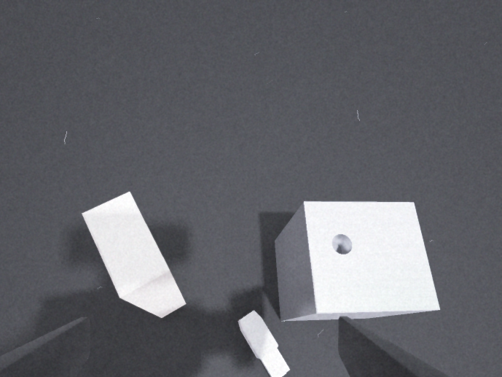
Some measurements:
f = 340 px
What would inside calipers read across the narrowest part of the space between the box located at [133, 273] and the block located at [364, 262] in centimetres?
6
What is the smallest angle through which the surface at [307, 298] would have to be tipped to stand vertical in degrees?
0
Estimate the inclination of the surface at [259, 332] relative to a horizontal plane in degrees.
0
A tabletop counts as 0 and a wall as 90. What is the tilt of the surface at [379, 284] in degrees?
0
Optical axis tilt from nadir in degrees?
25
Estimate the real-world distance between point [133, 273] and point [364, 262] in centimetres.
11
